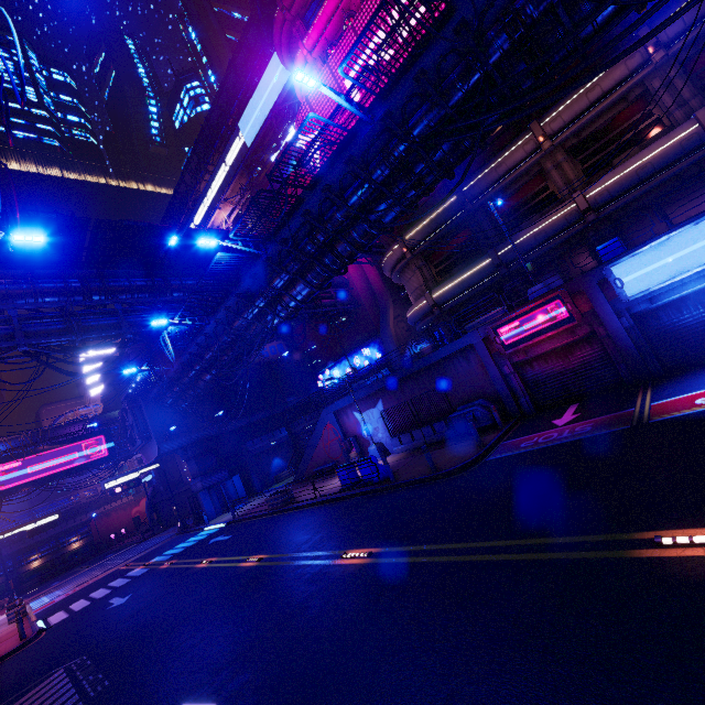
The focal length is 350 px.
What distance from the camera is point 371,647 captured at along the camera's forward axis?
19.0ft

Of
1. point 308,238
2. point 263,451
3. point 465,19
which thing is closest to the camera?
point 465,19

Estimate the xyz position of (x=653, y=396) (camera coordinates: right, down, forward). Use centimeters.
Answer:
(1006, 145, 1177)

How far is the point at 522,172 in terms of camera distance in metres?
20.6

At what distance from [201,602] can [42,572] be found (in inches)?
2380

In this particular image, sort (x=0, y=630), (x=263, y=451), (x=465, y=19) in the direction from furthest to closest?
(x=263, y=451) > (x=0, y=630) > (x=465, y=19)

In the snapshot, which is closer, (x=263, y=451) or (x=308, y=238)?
(x=308, y=238)

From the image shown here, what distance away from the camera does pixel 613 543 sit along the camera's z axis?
5.64 m

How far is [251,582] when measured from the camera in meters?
11.5

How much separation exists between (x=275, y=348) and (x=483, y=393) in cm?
3344

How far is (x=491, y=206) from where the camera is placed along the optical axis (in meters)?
17.6

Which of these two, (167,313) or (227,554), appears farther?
(167,313)

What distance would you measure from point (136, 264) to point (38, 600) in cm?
3305

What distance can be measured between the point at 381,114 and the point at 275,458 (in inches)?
1346

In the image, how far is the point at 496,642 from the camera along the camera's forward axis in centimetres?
475

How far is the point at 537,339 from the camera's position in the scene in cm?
1597

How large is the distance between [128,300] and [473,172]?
24.1 m

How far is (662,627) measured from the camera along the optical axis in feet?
12.9

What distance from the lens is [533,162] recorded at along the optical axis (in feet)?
65.6

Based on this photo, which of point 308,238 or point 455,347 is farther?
point 455,347

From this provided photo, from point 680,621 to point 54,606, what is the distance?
35.6 metres

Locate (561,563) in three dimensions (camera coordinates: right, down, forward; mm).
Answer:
(3389, 3425, 5723)

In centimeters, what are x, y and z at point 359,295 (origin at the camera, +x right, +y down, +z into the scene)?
(81, -643, 3994)
